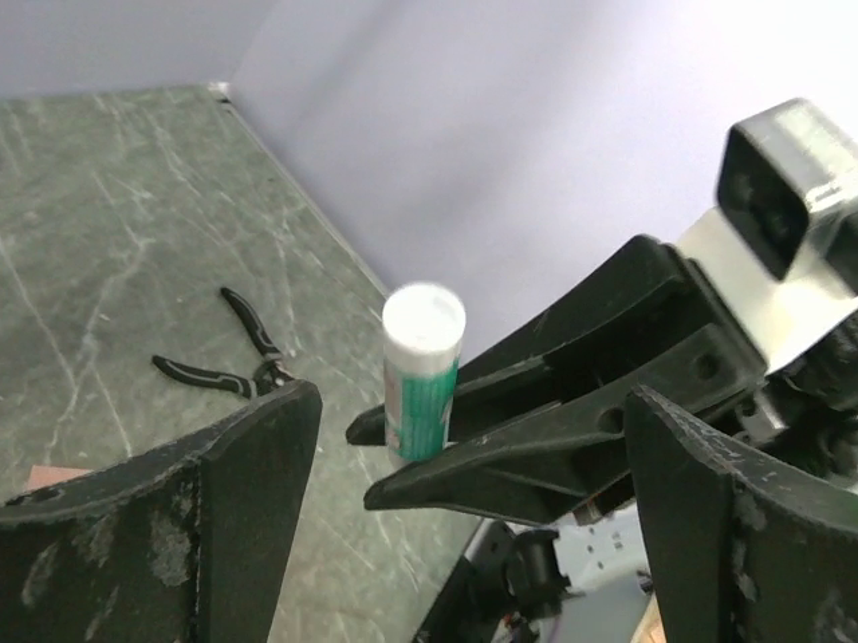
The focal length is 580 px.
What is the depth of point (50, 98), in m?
0.64
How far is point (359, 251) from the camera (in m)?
0.90
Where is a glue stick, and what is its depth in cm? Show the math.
Position in the image: (421, 375)
Opposite edges: (385, 374), (456, 372)
Span in pixels = √((456 − 385)² + (374 − 372)²) = 71 px
Real span ≈ 1.8 cm
Depth = focal length × real span / span in pixels = 580 × 1.8 / 71 = 14.7 cm
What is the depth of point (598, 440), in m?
0.18
